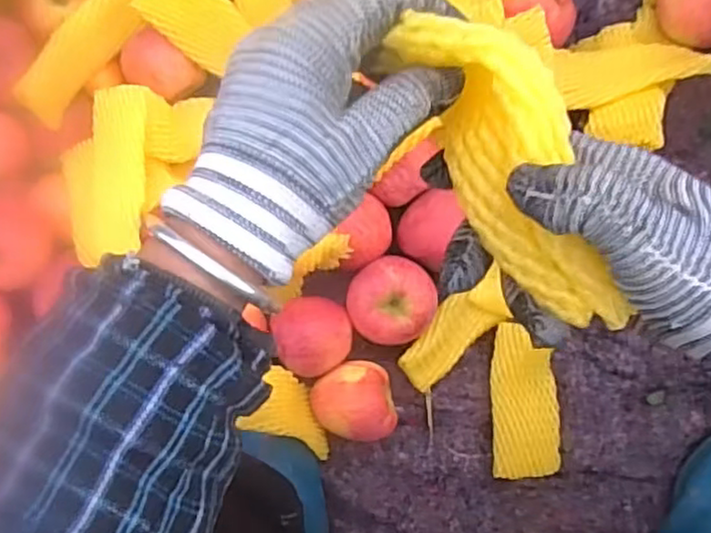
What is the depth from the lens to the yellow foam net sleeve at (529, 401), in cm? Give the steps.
Opposite edges: (519, 325), (524, 479)
Real size parallel to the image plane ≈ 15.1 cm
Size in pixels = √((524 − 519)² + (479 − 325)²) = 154 px
Focal length ≈ 690 px
Distance = focal length × real size / size in pixels = 690 × 15.1 / 154 = 67.7 cm
